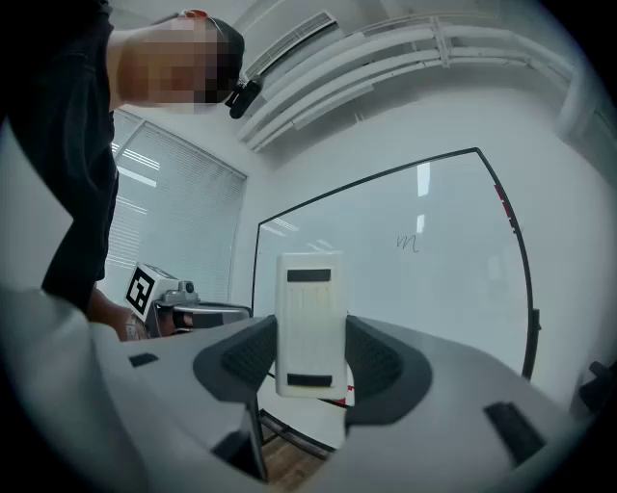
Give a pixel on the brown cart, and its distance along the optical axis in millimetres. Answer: I can't spot any brown cart.
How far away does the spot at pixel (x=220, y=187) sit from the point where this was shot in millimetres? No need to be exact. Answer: Approx. 1112 mm
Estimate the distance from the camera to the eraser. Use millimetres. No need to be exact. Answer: Approx. 103 mm
